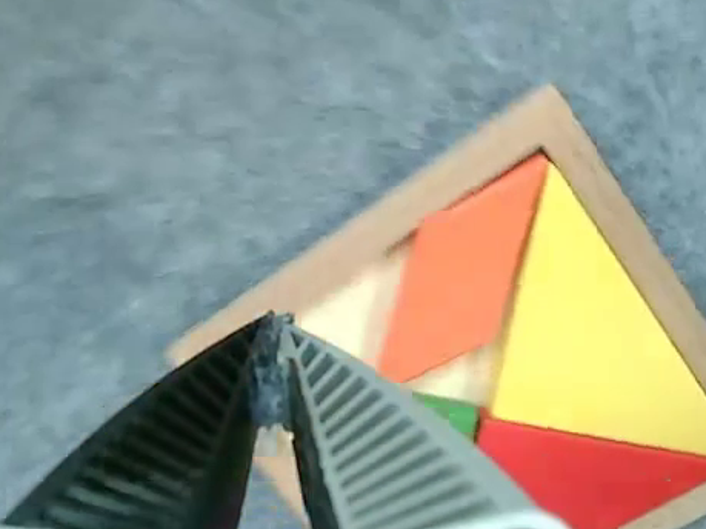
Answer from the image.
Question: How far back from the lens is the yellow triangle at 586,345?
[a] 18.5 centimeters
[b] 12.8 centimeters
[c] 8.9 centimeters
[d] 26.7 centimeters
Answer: a

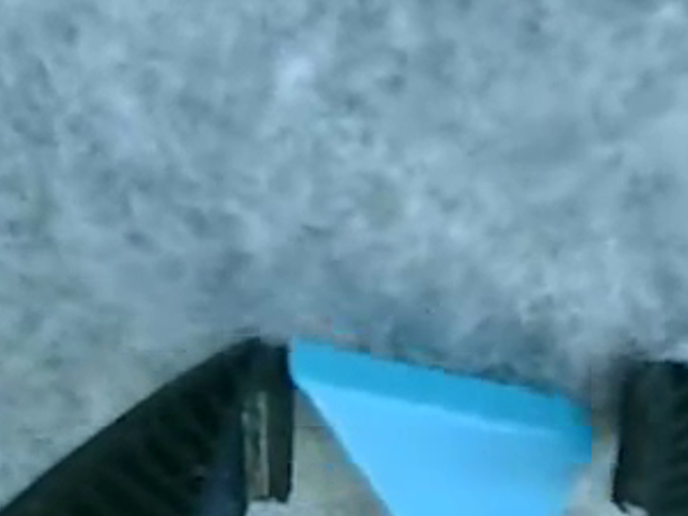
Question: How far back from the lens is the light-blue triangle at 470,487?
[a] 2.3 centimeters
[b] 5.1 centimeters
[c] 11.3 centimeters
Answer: c

